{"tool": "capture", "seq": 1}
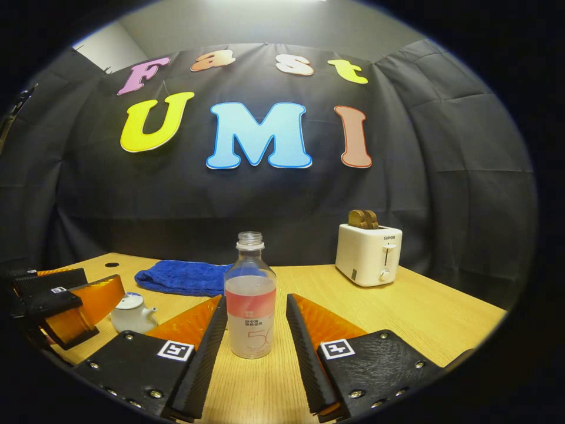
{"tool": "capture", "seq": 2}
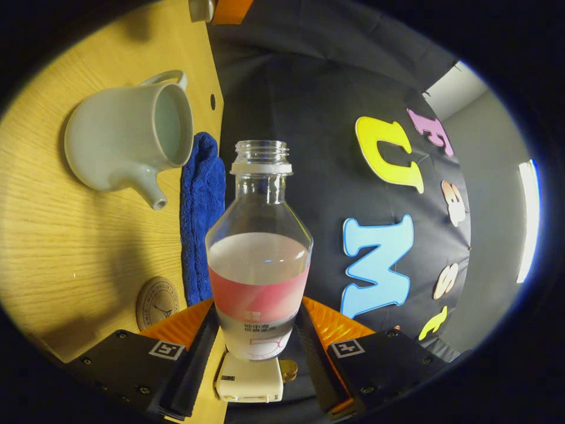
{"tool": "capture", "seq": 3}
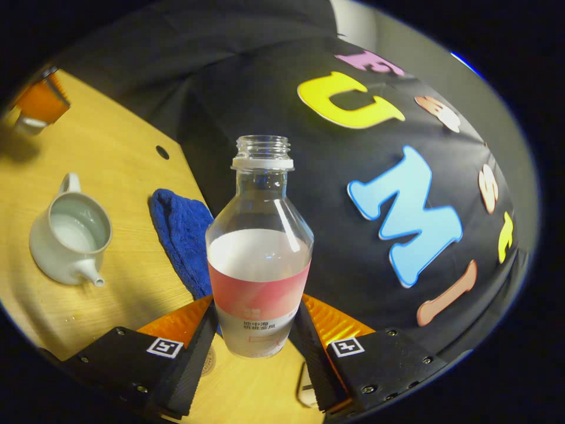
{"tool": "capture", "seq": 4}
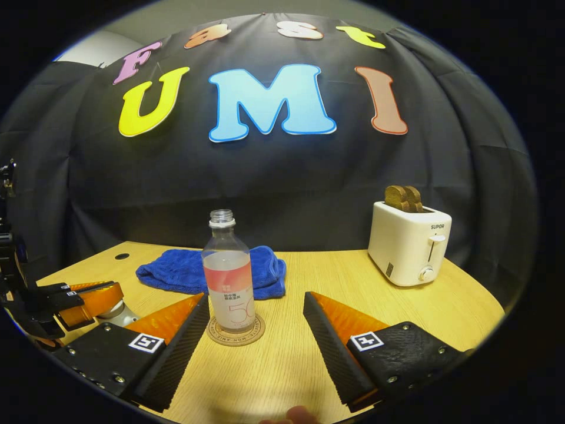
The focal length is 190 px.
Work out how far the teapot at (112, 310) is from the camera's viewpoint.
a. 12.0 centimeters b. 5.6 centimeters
a

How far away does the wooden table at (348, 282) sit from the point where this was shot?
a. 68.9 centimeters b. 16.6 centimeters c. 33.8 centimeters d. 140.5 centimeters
c

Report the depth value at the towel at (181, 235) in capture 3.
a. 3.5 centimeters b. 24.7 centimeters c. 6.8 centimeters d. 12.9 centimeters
b

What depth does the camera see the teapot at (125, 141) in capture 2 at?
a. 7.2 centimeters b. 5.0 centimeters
b

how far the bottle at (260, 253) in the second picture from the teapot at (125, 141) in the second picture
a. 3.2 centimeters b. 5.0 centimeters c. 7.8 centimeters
c

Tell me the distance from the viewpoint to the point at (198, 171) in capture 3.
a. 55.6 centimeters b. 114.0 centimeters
a

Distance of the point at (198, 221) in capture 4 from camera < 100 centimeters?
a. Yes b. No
a

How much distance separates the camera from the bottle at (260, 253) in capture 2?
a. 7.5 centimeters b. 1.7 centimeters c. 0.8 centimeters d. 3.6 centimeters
a

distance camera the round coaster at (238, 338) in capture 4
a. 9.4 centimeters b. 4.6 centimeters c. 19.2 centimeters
c

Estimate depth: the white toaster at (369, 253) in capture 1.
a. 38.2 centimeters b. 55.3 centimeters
a

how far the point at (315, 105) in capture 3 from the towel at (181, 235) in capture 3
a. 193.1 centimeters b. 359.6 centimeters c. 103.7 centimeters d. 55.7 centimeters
d

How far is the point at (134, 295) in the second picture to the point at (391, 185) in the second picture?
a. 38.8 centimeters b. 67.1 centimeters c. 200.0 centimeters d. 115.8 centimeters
b

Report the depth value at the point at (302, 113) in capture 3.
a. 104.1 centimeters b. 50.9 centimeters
b

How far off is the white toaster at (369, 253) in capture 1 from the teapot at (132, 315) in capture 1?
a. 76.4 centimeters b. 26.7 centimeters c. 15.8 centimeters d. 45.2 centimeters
d

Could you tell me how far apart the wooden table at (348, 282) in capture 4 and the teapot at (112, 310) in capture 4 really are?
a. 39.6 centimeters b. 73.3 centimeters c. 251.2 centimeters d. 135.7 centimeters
a

